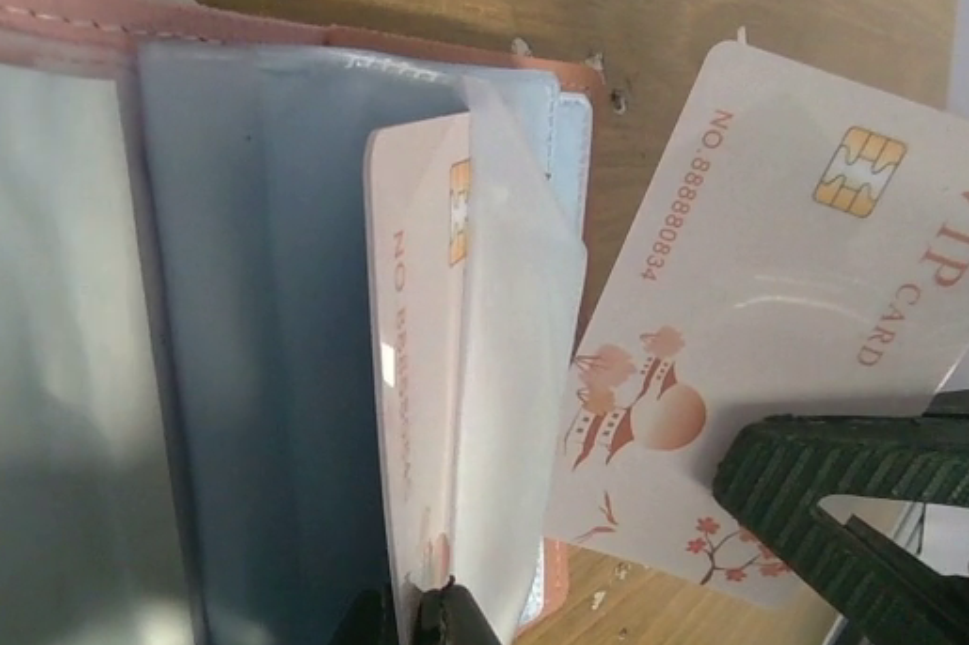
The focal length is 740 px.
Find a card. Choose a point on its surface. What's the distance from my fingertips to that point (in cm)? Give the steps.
Where the fingertips would meet: pixel (415, 637), depth ≈ 9.5 cm
Card: pixel (815, 262), depth ≈ 11.1 cm
Forward = object depth − fingertip depth = 11.1 − 9.5 = 1.6 cm
Right of the fingertips ≈ 6.1 cm
Down from the fingertips ≈ -5.1 cm
Distance = √(forward² + right² + down²) = √(1.6² + 6.1² + (-5.1)²) = 8.1 cm
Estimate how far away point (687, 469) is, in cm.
12.7
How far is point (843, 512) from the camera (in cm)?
12.3
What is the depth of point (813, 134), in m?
0.11
